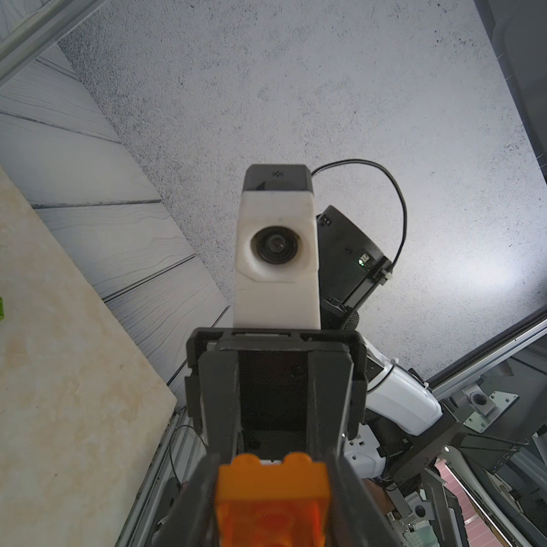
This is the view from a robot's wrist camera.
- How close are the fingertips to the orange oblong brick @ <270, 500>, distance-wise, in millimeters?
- 19 mm.
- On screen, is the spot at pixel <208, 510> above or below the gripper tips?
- Below.
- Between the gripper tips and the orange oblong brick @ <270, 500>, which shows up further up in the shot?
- The gripper tips.
